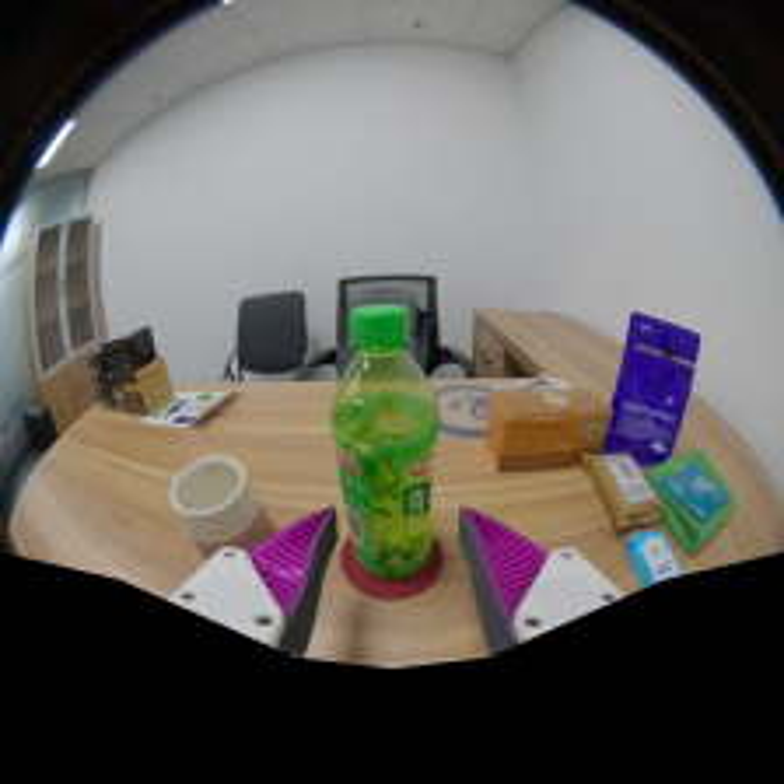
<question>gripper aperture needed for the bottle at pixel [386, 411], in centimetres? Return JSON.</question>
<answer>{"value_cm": 4.9}</answer>
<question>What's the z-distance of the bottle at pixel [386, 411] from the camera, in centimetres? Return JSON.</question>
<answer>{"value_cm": 14.3}</answer>
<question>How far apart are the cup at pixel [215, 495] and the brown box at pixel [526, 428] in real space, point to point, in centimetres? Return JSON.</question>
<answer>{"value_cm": 31.9}</answer>
